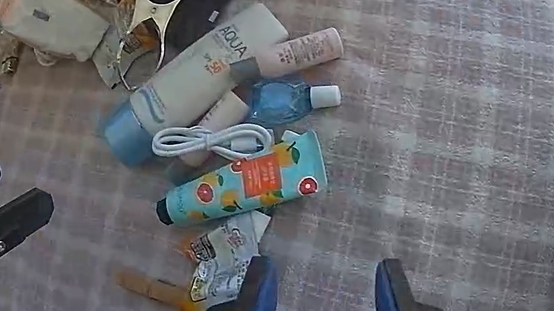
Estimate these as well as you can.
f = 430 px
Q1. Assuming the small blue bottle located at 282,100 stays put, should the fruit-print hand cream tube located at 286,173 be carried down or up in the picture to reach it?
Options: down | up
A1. up

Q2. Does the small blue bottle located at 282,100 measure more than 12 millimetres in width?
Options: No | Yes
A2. Yes

